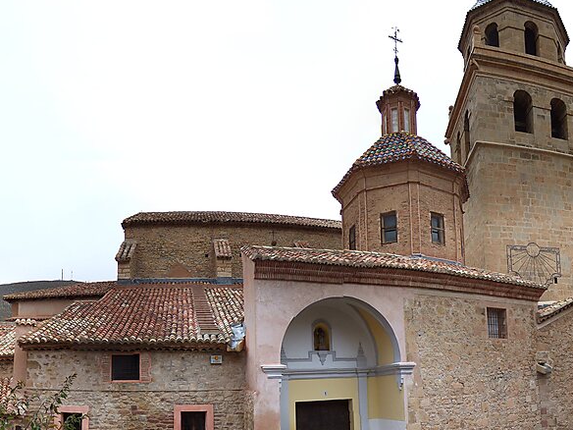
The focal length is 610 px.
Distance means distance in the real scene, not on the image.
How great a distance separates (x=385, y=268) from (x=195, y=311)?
5018 mm

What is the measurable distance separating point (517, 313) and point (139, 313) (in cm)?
937

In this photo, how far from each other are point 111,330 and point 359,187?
8274 mm

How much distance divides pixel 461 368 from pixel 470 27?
50.7ft

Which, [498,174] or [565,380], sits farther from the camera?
[498,174]

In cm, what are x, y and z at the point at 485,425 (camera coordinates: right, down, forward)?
(451, 478, 1406)

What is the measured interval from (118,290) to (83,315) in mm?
3928

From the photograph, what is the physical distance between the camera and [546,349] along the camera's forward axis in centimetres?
1609

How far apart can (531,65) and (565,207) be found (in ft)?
17.6

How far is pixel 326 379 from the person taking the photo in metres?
13.9

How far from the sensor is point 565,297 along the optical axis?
21.3m

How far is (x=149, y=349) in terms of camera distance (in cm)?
1306

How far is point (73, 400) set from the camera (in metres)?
13.1

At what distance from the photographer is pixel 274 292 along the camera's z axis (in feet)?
40.3

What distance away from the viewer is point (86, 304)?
628 inches

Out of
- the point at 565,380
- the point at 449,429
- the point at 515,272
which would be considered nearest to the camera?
the point at 449,429

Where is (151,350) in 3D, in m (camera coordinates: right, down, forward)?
(-2.88, 2.90, 13.11)

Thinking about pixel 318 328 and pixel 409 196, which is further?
pixel 409 196

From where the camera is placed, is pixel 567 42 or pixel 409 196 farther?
pixel 567 42

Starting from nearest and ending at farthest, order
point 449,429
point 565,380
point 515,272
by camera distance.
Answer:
point 449,429, point 565,380, point 515,272

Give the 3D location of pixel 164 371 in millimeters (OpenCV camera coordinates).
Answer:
(-2608, 3340, 13118)

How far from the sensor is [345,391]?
14.1 metres

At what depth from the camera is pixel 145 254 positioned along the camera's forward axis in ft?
69.6
